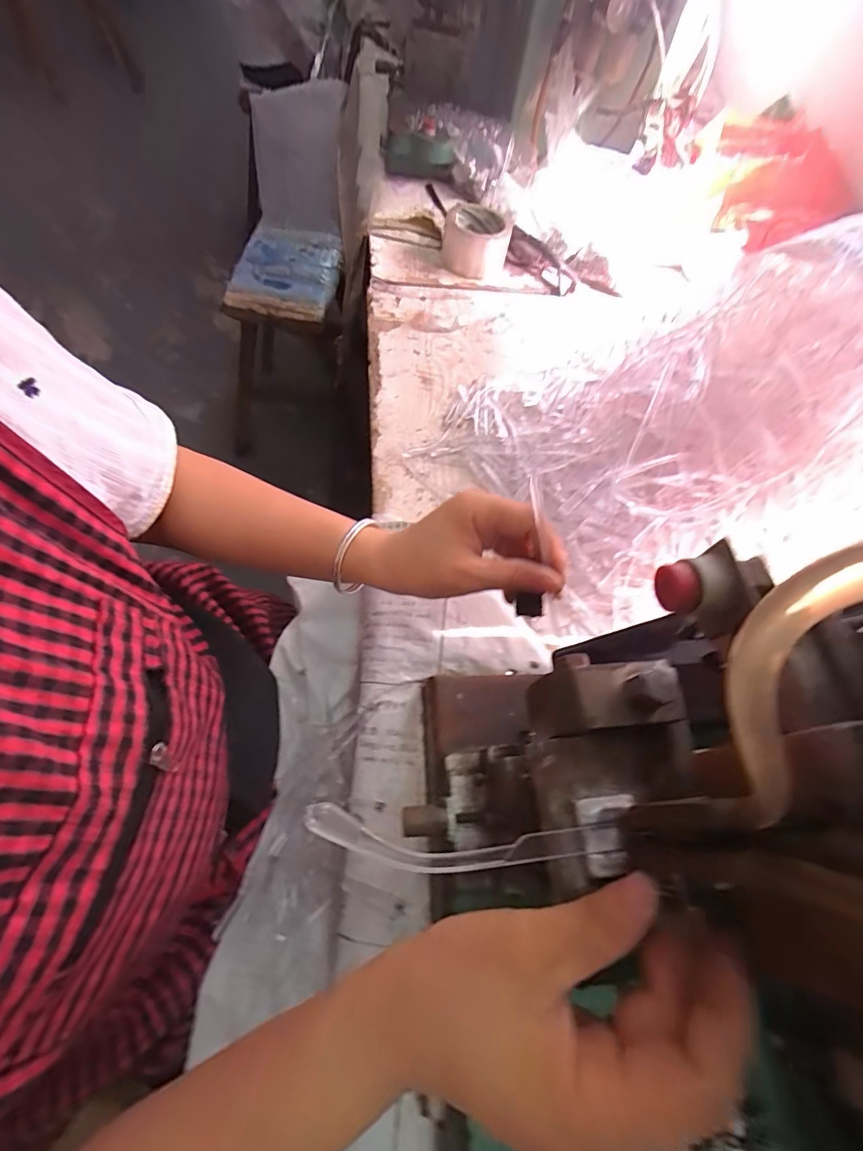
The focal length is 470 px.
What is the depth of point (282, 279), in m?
1.159
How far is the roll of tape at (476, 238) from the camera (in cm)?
75.7
